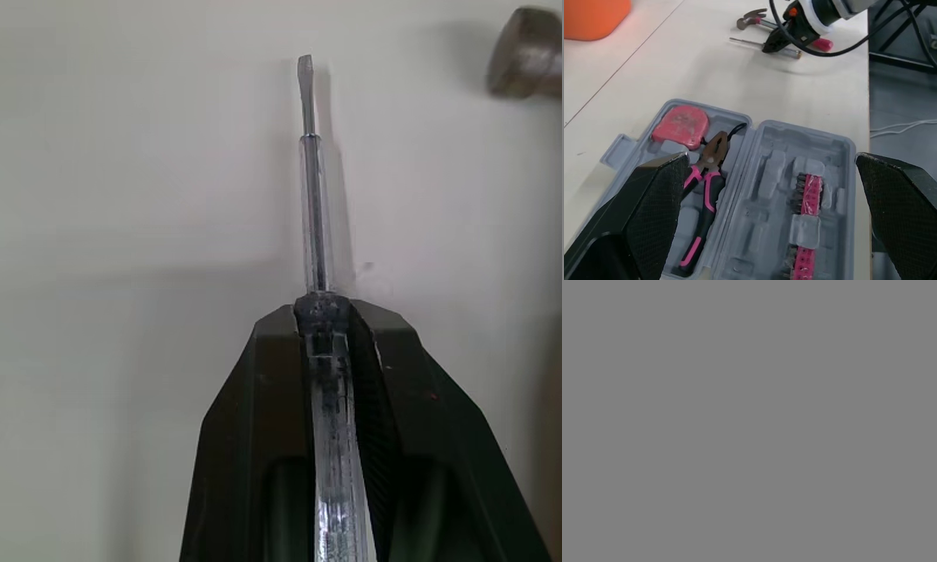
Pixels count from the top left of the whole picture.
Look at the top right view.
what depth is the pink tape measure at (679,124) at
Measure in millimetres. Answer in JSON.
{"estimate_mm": 301}
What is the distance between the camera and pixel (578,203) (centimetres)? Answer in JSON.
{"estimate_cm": 26.4}
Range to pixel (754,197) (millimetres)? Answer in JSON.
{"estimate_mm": 260}
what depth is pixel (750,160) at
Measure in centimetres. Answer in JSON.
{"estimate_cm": 27.9}
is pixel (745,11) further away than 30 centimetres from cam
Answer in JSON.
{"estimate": true}
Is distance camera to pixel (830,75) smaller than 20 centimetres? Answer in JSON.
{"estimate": false}
